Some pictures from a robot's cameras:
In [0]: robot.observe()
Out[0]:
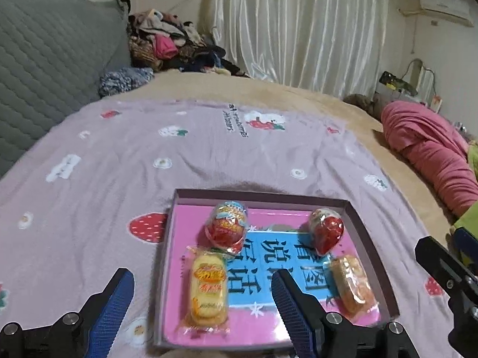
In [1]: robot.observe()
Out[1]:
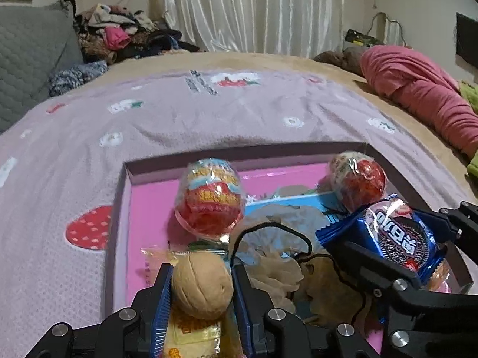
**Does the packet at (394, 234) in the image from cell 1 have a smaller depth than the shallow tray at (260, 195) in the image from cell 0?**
yes

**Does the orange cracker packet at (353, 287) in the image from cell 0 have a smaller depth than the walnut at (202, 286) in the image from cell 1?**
no

